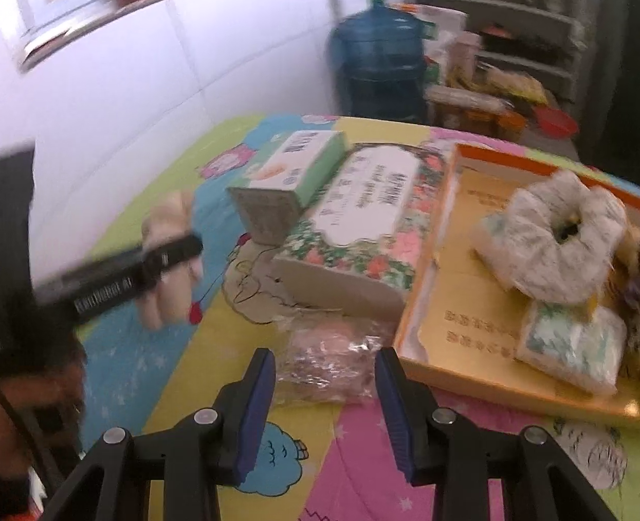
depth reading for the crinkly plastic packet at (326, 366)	6.4 in
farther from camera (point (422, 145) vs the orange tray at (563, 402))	point (422, 145)
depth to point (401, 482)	5.5 in
